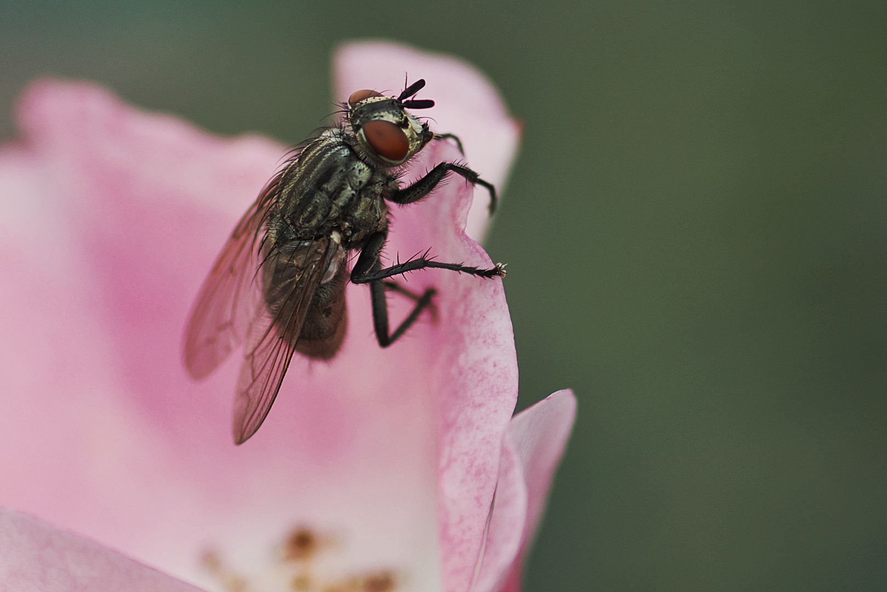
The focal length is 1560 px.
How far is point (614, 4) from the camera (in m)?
0.061
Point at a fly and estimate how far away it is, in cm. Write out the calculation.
Location: (315, 250)
Edge pixels: (235, 439), (424, 83)
Size in pixels = √((424 - 235)² + (439 - 83)²) = 403 px
True size ≈ 1.2 cm
Distance = focal length × true size / size in pixels = 1560 × 1.2 / 403 = 4.6 cm
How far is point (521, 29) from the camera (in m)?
0.063
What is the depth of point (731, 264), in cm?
5.6
